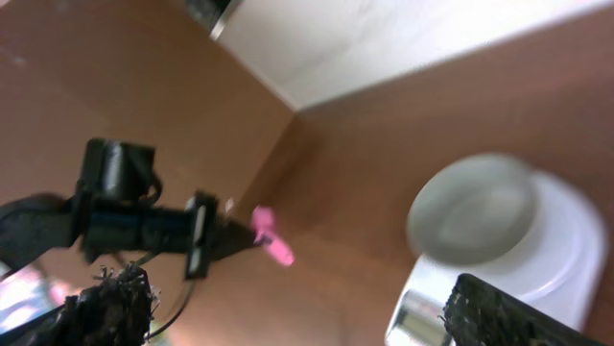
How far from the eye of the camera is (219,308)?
2.291 ft

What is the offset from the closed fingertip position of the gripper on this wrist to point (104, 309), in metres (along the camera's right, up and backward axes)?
(-0.046, 0.003, 0.023)

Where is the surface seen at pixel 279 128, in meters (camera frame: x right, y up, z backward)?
(-0.089, 0.159, -1.123)

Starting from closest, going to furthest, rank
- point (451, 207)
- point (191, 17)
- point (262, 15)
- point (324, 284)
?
1. point (451, 207)
2. point (324, 284)
3. point (262, 15)
4. point (191, 17)

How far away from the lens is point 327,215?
60.6cm

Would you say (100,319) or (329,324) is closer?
(100,319)

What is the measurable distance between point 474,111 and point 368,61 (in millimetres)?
322

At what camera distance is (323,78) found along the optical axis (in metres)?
0.888

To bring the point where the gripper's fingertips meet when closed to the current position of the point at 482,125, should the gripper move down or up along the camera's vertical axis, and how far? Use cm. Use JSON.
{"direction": "up", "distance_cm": 10.4}

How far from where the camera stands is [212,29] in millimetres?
1014

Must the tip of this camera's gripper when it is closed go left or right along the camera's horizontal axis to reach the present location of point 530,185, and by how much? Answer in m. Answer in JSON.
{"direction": "right", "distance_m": 0.191}

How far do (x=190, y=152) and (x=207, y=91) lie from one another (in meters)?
0.205

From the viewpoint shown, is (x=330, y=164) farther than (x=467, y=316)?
Yes

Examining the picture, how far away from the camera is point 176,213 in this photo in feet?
1.217

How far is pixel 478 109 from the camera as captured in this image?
48.1cm

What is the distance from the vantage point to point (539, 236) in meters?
0.268

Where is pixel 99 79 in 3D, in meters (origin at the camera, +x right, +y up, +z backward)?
(-0.571, 0.260, -0.860)

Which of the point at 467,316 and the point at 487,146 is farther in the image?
the point at 487,146

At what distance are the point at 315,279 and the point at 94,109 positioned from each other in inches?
30.28

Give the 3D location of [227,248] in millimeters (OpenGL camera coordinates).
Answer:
(-95, -94, -388)

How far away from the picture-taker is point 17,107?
77.6cm

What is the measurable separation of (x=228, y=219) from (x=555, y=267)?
35.4cm

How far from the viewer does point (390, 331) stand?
349mm

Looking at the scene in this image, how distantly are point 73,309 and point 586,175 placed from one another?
1.376ft

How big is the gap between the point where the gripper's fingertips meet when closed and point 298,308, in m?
0.452

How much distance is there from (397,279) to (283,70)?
74.3 cm

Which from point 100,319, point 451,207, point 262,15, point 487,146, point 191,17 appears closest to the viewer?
point 100,319
